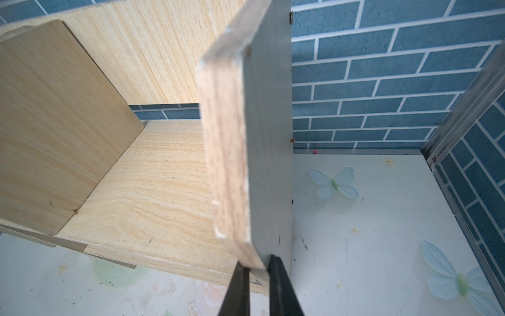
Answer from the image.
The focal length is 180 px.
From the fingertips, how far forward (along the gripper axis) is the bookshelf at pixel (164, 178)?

0.094m

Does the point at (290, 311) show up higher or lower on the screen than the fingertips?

lower

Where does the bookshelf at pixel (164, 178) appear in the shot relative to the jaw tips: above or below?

above

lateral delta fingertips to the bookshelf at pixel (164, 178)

0.094m to the left

